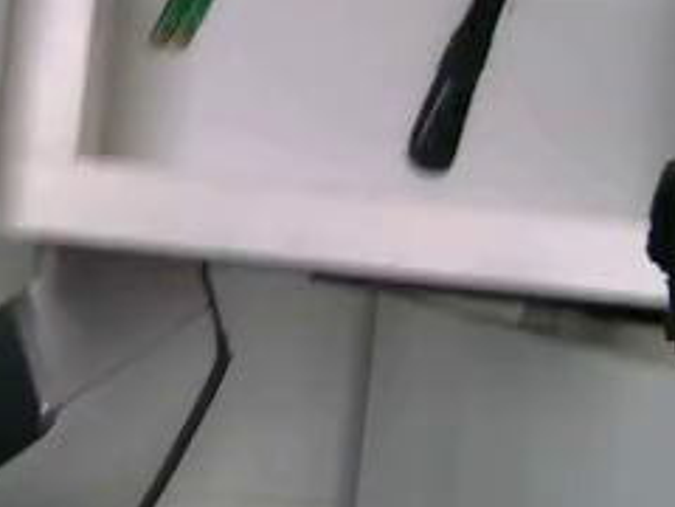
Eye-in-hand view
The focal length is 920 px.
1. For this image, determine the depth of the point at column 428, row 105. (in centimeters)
About 35.0 cm.
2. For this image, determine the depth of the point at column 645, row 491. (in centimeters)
About 30.9 cm.
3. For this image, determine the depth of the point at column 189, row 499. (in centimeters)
About 70.7 cm.
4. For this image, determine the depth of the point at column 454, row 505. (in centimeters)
About 46.1 cm.
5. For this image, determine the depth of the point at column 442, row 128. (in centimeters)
About 35.1 cm.
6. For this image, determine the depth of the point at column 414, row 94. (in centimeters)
About 35.2 cm.
